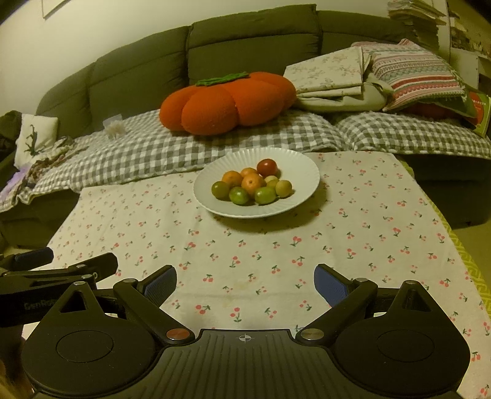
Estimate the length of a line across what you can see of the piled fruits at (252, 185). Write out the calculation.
Physical size ~ 11.1 cm
Endpoints: (216, 198), (278, 177)
Apparent size = sqrt((278 - 216)**2 + (198 - 177)**2) = 65 px
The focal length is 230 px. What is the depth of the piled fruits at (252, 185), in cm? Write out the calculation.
Depth = focal length * physical size / apparent size = 230 * 11.1 / 65 = 39.3 cm
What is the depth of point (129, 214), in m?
0.423
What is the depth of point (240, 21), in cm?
74.1
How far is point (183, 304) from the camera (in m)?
0.256
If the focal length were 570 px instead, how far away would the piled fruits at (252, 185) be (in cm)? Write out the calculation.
Depth = focal length * physical size / apparent size = 570 * 11.1 / 65 = 97.3 cm
